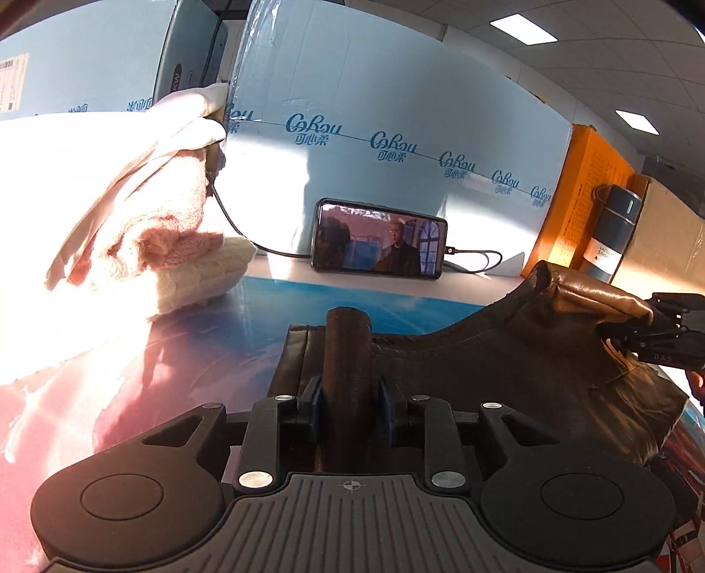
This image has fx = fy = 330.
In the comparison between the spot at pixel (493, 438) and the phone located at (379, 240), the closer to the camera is the spot at pixel (493, 438).
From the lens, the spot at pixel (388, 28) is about 0.24 m away.
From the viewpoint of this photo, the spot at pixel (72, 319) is 0.14 m away.
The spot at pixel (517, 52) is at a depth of 2.91 m.
